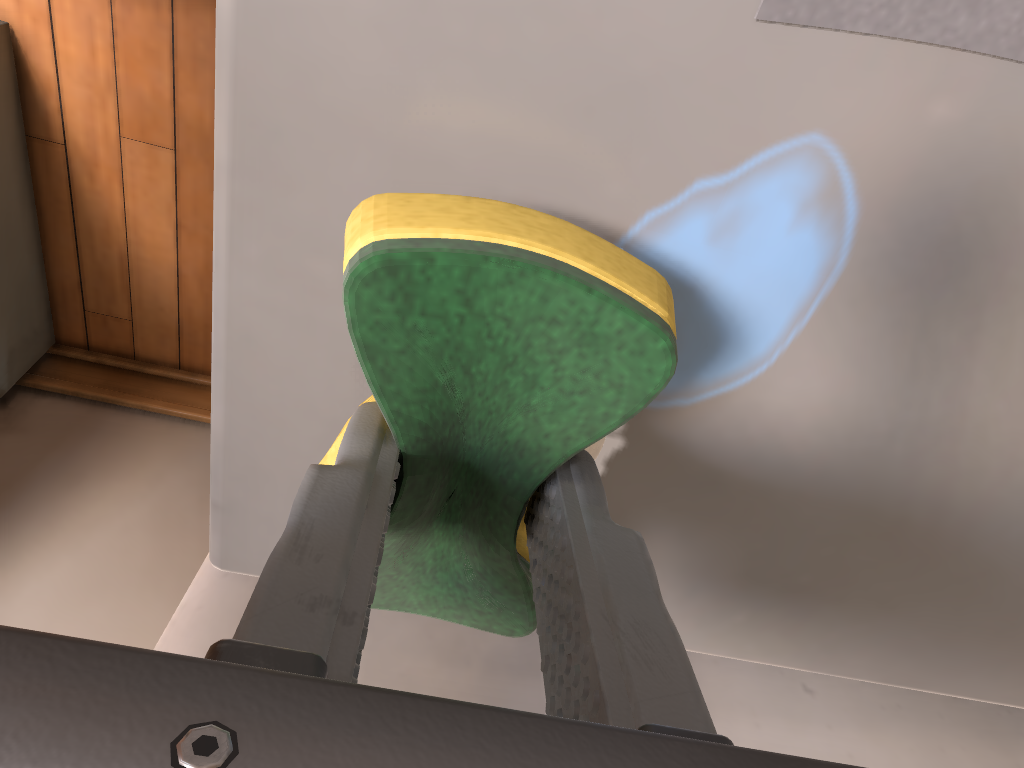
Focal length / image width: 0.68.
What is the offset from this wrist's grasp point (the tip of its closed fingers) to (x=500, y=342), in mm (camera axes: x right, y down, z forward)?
(7, -25, -28)

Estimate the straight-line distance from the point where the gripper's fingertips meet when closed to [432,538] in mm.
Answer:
19

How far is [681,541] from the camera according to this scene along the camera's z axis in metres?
0.229

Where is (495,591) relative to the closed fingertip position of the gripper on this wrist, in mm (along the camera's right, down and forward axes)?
(6, 30, 8)

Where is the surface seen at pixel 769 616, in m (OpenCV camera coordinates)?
(0.093, 0.084, 0.252)

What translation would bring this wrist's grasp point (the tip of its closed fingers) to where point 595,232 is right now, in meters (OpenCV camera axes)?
(0.029, -0.053, 0.014)

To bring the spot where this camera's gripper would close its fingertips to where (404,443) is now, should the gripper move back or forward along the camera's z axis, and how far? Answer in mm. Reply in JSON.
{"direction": "back", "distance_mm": 23}

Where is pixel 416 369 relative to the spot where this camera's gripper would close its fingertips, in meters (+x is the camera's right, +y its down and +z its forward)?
(-0.007, -0.020, -0.028)

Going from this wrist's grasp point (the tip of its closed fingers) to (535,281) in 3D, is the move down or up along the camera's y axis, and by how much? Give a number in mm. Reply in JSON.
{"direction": "up", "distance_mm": 34}

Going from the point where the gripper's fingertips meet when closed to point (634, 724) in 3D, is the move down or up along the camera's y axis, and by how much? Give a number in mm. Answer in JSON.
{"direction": "down", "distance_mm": 23}

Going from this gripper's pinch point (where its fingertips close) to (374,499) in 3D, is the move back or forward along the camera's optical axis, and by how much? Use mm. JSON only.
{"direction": "back", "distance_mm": 40}

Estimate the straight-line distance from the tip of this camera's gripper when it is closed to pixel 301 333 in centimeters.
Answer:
6.3

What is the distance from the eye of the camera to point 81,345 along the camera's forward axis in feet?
3.973

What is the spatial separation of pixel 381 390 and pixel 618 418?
0.139ft

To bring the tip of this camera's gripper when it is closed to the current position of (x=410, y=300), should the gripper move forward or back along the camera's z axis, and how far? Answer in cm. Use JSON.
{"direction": "back", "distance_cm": 3.5}

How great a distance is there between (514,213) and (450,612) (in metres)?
0.097

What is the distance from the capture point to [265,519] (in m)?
0.226

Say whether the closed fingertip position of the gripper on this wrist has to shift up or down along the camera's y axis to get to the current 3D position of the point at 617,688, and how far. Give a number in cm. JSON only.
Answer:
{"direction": "down", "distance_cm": 2.1}

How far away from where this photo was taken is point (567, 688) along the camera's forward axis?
0.325 feet

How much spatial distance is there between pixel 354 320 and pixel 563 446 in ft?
0.145
